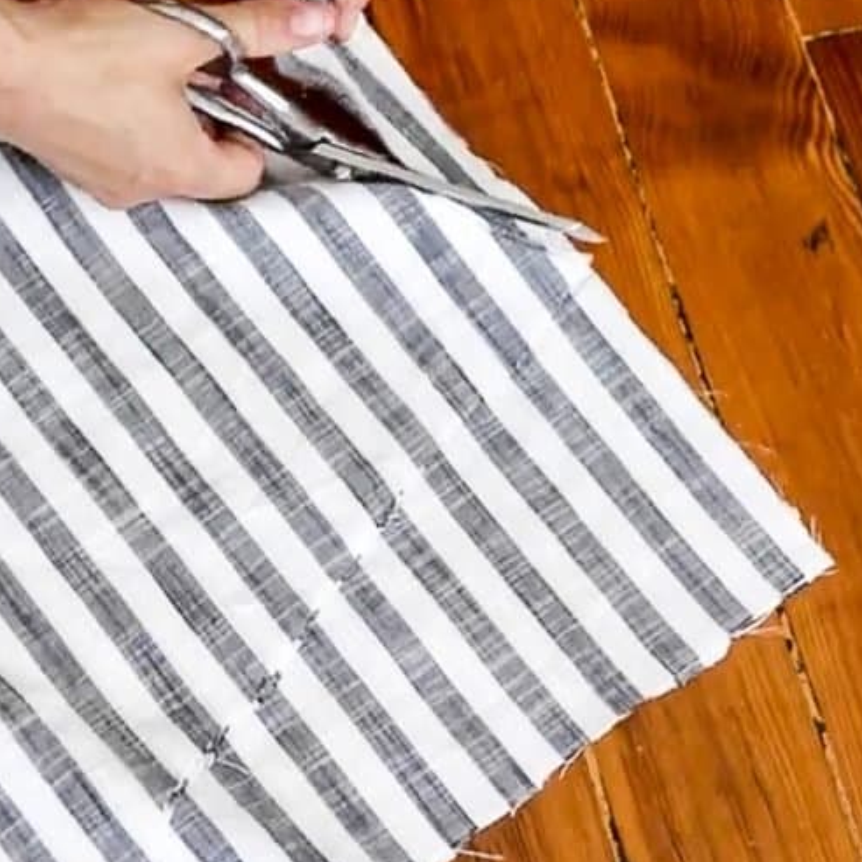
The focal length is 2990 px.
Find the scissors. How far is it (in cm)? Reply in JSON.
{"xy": [305, 130], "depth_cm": 115.7}
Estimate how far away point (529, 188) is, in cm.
120.5
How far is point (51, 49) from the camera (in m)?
1.060
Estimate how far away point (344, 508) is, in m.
1.136
